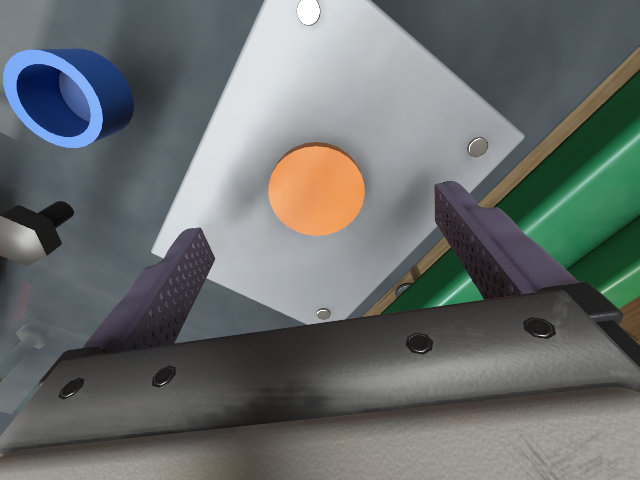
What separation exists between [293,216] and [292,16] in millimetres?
93

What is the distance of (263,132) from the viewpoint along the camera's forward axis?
0.161 metres

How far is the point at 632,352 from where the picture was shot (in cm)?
6.2

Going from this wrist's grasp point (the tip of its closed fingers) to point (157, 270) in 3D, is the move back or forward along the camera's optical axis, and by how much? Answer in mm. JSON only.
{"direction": "back", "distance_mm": 29}

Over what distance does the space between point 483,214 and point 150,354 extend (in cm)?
10.9

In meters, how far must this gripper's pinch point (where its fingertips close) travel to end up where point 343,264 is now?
0.060

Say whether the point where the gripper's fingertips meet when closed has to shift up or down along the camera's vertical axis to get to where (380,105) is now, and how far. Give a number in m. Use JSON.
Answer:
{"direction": "up", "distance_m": 0.058}

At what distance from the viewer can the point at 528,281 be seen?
0.082 metres

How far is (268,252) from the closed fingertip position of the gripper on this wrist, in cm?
5.9

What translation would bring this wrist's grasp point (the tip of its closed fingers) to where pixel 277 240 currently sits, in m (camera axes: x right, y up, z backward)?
(-0.025, -0.008, -0.043)

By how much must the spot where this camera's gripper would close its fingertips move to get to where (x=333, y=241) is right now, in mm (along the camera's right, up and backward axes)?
(10, -9, -43)

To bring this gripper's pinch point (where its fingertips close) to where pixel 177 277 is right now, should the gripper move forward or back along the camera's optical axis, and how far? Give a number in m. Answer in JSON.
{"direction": "back", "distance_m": 0.027}

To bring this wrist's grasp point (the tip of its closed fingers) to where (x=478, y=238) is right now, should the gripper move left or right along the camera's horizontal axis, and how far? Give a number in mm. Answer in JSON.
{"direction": "right", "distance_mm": 53}

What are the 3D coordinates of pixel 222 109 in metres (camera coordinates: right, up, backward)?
(-0.048, 0.064, -0.155)

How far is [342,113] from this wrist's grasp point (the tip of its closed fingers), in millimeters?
56

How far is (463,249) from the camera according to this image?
11.7 centimetres

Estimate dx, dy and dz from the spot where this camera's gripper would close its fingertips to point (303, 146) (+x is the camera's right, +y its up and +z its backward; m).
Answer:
(-0.007, 0.040, -0.007)

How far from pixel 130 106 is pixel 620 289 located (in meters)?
0.336

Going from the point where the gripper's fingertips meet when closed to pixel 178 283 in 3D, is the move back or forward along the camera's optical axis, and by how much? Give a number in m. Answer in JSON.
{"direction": "back", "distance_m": 0.026}

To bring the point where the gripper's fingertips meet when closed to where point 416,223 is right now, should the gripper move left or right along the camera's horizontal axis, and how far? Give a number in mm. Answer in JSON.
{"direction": "right", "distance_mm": 59}
